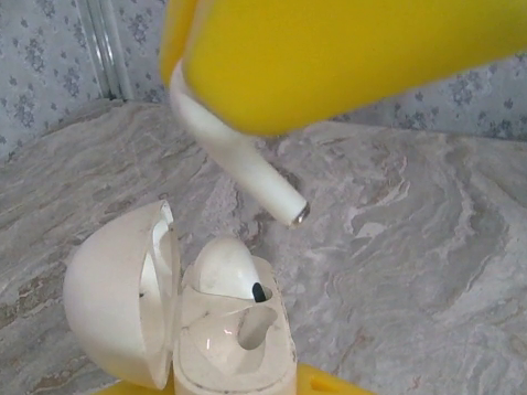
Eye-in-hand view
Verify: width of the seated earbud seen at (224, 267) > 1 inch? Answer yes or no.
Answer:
No.
